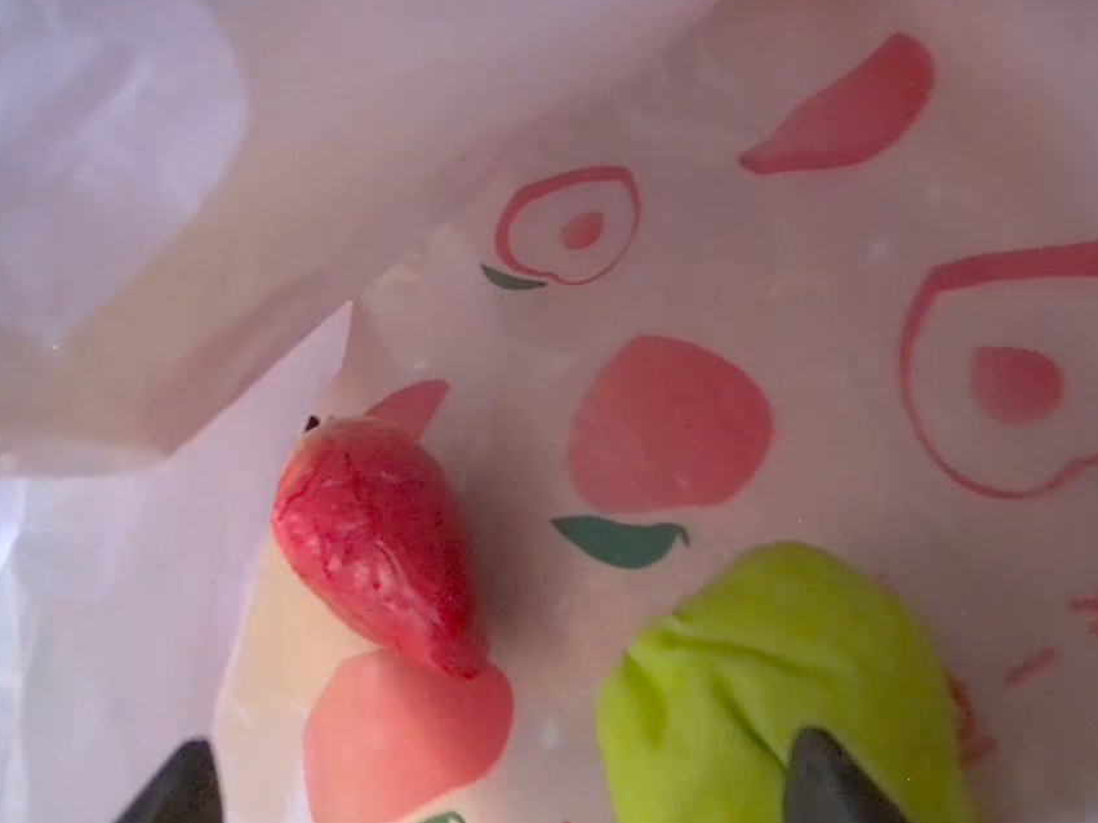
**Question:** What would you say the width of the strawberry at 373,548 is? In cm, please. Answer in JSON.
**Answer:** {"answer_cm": 4.3}

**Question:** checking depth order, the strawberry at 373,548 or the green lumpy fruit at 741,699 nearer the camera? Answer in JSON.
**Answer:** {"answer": "green lumpy fruit"}

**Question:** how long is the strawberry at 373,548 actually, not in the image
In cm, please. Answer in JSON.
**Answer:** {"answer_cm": 7.6}

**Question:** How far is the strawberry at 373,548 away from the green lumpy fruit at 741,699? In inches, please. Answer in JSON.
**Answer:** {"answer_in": 4.0}

